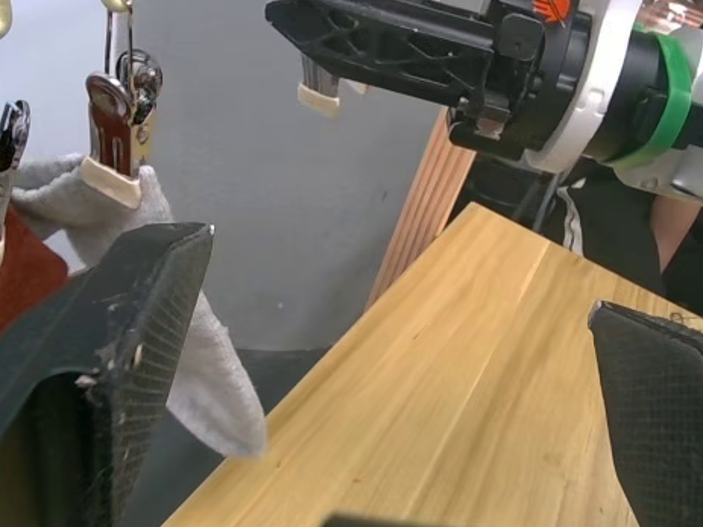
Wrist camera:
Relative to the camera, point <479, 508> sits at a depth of 35.2cm.
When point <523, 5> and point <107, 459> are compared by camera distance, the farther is point <523, 5>.
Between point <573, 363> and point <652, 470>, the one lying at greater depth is point <573, 363>.
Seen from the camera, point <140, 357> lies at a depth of 6.7cm.
